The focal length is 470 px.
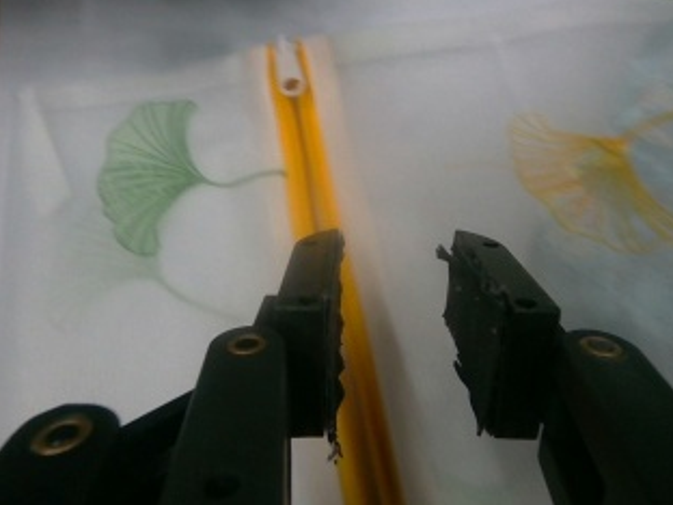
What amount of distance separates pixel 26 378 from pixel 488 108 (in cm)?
16.1

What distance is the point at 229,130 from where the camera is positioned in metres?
0.155

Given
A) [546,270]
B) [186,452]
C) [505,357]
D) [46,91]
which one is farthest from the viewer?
[46,91]

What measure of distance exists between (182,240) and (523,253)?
98 mm

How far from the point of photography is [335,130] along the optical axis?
0.156 meters

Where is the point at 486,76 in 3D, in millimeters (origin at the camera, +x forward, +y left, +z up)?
(165, -54, 63)

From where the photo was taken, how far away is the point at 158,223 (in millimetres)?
143

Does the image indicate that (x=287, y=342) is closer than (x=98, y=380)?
Yes

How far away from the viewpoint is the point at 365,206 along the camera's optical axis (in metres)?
0.145

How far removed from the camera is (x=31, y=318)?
0.133 meters

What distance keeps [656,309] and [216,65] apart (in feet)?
0.518

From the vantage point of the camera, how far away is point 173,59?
170 mm

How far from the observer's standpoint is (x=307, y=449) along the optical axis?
0.099 m

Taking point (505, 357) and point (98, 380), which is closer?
point (505, 357)

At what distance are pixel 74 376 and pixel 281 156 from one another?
0.086 m

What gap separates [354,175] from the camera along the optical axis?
149 mm

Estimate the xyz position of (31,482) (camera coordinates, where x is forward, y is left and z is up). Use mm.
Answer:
(49, 32, -24)

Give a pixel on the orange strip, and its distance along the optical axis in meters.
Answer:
[309, 186], 0.147 meters
